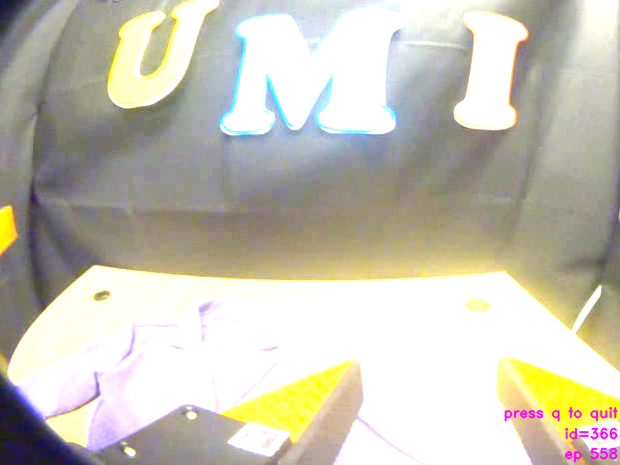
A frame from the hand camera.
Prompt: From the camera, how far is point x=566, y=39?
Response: around 0.428m

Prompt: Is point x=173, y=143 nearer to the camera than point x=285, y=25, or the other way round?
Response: point x=285, y=25

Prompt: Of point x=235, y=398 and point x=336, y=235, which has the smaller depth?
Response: point x=235, y=398

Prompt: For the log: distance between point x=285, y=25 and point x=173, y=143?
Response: around 0.382m

